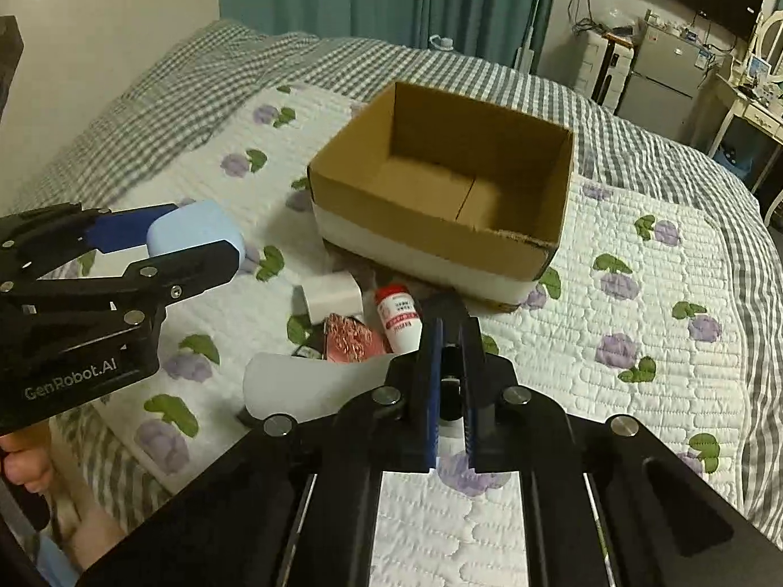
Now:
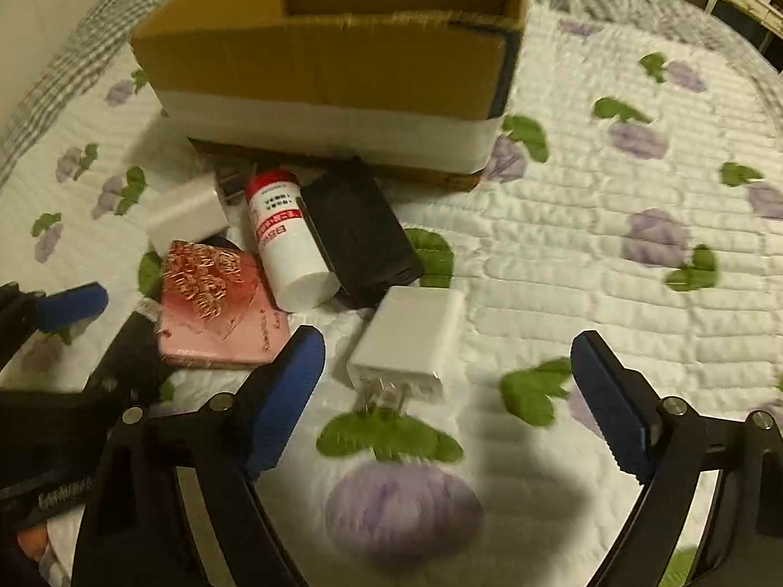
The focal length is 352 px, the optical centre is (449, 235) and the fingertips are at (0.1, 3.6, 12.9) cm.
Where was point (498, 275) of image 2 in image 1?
[522, 364]
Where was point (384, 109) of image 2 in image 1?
[477, 269]
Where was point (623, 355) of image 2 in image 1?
[586, 413]
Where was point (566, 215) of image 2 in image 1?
[565, 333]
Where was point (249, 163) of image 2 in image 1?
[370, 270]
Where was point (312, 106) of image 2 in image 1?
[429, 255]
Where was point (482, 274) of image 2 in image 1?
[513, 362]
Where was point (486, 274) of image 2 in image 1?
[516, 362]
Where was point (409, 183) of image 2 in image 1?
[475, 303]
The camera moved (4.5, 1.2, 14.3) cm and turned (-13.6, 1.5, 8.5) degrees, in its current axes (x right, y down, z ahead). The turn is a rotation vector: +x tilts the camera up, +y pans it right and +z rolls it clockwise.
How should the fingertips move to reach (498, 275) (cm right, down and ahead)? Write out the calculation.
Match in image 1: (522, 364)
Lens distortion: too large to triangulate
Depth by eye ≈ 18.0 cm
Right of the camera = (x - centre x) · depth / focal length = (498 - 449) · 18.0 / 352 = 2.5 cm
Down from the camera = (y - centre y) · depth / focal length = (275 - 235) · 18.0 / 352 = 2.0 cm
Offset = (right, down, depth) - fingertips = (2.5, 2.0, 18.0) - (0.1, 3.6, 12.9) = (2.4, -1.6, 5.1) cm
Between the fingers? no
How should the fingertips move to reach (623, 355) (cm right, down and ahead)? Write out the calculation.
Match in image 1: (586, 413)
Lens distortion: too large to triangulate
Depth by eye ≈ 15.3 cm
Right of the camera ≈ 8.7 cm
Down from the camera ≈ 6.0 cm
Offset = (right, down, depth) - fingertips = (8.7, 6.0, 15.3) - (0.1, 3.6, 12.9) = (8.6, 2.4, 2.4) cm
Between the fingers? no
